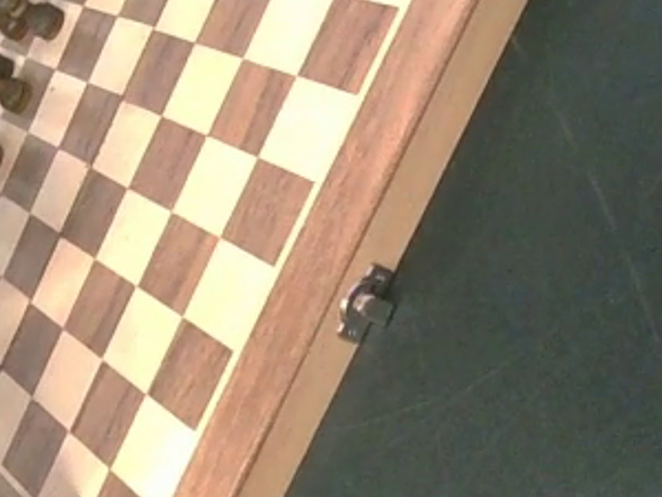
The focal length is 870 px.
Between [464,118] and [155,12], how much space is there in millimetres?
150

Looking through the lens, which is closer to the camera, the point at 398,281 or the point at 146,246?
the point at 398,281

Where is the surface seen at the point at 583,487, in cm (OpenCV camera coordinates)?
(6.8, 6.4, 22.5)

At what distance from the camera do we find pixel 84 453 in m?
0.32

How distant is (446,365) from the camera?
0.26 meters

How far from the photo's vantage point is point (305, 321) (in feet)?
0.89

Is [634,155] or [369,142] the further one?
[369,142]

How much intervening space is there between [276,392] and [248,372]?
1.5 cm

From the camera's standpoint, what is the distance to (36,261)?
1.208ft

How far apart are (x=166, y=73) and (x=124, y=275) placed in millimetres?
81

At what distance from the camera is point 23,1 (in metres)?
0.40

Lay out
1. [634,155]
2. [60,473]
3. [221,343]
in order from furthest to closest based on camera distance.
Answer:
[60,473]
[221,343]
[634,155]

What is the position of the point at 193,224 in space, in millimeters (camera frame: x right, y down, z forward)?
(-49, -8, 315)

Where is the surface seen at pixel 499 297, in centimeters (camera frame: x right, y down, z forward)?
(5.1, 1.5, 25.9)

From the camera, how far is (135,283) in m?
0.33

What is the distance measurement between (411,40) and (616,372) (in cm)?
12.0

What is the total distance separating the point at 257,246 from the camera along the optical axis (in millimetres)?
292

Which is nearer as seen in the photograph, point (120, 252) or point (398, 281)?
point (398, 281)

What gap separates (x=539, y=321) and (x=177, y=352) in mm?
126

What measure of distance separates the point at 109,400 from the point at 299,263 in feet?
0.31

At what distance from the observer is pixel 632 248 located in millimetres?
239

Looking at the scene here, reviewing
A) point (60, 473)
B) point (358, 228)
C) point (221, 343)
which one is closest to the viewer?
point (358, 228)

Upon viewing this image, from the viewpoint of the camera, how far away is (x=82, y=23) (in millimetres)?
399
